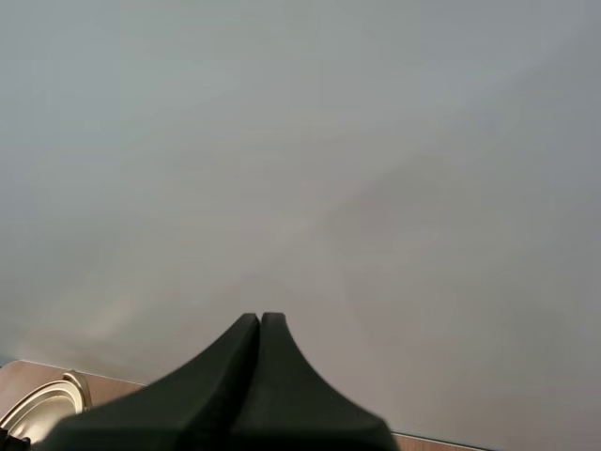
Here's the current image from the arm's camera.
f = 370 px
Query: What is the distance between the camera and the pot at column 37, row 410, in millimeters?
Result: 496
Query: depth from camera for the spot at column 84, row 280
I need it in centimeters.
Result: 43.0
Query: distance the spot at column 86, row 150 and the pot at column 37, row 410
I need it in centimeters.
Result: 40.9
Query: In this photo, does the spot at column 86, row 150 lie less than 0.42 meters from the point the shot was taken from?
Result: yes
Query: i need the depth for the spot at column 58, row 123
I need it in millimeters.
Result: 302
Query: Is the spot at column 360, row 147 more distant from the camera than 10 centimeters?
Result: yes
